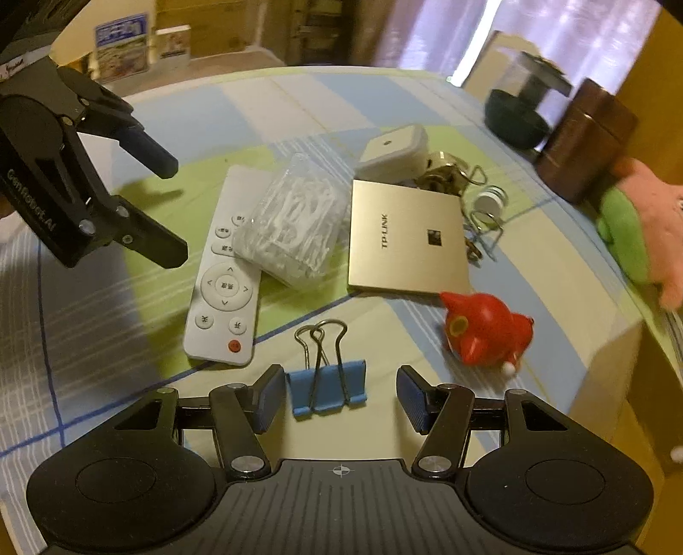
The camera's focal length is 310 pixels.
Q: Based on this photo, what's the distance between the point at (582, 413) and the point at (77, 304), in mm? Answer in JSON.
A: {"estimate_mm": 338}
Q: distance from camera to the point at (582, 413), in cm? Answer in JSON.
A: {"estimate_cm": 16.6}
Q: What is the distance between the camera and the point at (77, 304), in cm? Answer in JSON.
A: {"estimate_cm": 14.2}
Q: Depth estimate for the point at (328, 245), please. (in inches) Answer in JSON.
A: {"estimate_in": 7.4}
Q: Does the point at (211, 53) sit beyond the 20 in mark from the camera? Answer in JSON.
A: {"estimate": true}
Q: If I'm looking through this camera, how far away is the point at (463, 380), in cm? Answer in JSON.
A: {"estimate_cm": 18.1}
